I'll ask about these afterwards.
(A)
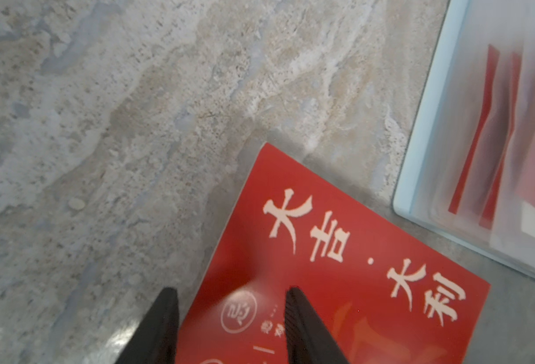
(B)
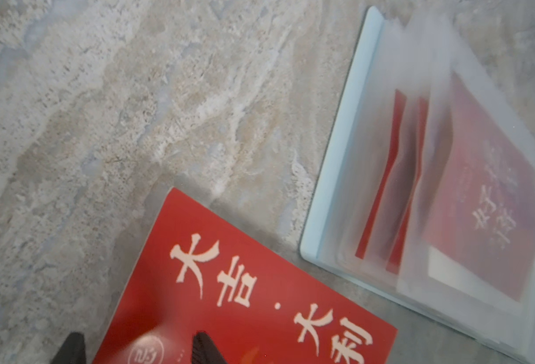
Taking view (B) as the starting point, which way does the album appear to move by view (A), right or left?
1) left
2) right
2)
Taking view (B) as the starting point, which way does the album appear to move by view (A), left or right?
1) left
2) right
2)
